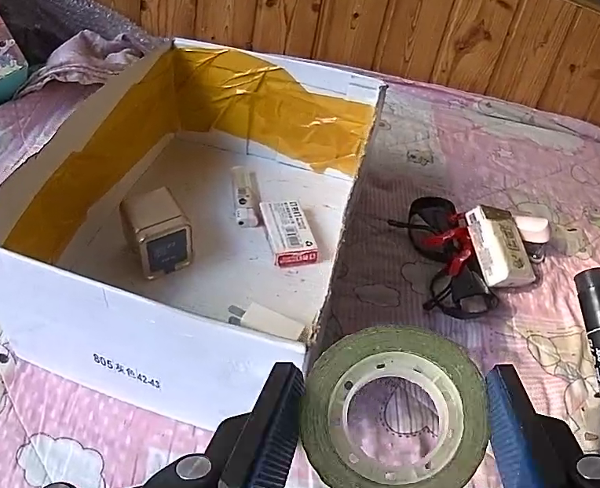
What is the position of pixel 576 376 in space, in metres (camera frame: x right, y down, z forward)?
(0.231, 0.115, 0.350)

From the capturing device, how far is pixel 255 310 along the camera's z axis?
0.342 meters

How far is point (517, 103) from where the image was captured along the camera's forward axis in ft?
2.278

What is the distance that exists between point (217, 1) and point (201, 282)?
1.499ft

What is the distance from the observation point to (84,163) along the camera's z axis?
0.374 meters

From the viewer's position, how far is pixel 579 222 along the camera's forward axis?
51.5 centimetres

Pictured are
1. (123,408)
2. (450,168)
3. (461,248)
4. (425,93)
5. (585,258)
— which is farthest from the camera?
(425,93)

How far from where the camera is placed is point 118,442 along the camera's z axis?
286 millimetres

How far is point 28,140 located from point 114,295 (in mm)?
405

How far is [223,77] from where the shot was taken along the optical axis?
46.8 centimetres

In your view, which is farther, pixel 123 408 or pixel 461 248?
pixel 461 248

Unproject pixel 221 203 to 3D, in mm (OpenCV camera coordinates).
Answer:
(-76, -38, 463)

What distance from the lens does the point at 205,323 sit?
0.714 feet

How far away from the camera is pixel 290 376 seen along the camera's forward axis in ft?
0.382

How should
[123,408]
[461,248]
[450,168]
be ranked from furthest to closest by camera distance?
[450,168] → [461,248] → [123,408]

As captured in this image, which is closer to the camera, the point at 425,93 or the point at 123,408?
the point at 123,408

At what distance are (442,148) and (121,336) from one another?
472 mm

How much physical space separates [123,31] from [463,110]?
536 millimetres

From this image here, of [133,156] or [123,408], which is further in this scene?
[133,156]

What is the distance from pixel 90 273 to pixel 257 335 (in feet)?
0.746

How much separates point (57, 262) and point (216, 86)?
236mm

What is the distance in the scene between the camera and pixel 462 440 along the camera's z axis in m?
0.111

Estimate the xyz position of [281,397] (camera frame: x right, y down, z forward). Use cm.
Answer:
(-0.5, 3.5, 10.7)
